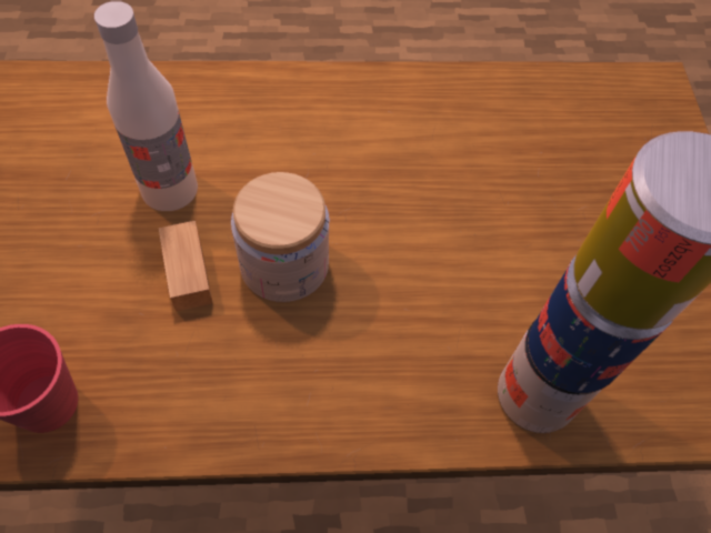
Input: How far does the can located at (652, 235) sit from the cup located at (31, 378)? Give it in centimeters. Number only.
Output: 53.3
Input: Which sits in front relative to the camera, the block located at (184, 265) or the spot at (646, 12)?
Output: block located at (184, 265)
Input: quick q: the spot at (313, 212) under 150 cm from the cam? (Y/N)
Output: Y
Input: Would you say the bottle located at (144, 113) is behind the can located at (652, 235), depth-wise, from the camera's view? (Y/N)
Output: Y
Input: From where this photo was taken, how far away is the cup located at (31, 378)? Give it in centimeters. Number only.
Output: 63.1
